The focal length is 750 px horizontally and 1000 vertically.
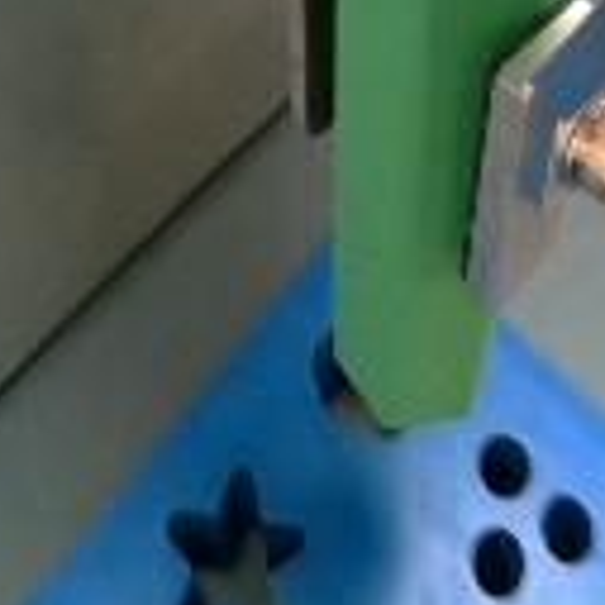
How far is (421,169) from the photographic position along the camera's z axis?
12.7cm

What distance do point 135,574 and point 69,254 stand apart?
0.128 m

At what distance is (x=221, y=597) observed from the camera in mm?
286

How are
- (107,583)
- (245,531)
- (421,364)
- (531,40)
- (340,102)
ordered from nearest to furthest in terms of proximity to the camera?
(531,40) → (340,102) → (421,364) → (107,583) → (245,531)

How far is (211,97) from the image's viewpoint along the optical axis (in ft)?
1.187

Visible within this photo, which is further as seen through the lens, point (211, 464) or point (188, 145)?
point (188, 145)

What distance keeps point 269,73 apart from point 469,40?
10.73 inches

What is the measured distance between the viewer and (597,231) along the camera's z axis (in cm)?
35.6

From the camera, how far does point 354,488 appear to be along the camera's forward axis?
25.3 centimetres

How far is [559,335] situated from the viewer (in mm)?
333

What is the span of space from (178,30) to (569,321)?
0.675 feet

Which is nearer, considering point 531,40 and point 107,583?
point 531,40

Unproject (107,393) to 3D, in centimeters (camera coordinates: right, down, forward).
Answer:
(-8.3, 2.9, 32.6)

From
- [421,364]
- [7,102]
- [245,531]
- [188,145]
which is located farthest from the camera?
[188,145]

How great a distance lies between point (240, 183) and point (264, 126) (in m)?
0.030

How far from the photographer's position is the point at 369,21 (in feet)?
0.396

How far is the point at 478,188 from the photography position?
5.00 inches

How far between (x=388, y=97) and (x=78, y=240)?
0.238 m

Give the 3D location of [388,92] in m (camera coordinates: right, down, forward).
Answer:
(0.014, -0.026, 0.123)

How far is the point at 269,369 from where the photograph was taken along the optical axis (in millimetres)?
273

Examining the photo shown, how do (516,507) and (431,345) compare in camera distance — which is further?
(516,507)

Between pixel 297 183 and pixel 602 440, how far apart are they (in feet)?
0.577

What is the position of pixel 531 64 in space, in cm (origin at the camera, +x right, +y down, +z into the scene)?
(3.3, -2.6, 10.6)
